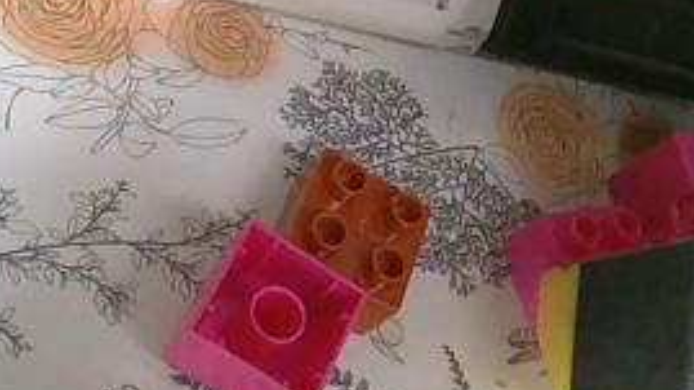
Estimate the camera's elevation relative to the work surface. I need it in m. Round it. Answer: The camera is at 0.21 meters.
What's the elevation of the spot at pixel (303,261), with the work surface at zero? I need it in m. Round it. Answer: It's 0.02 meters up.
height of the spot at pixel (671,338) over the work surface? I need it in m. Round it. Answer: It's 0.06 meters up.
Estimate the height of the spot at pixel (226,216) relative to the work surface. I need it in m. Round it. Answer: Its height is 0.00 meters.
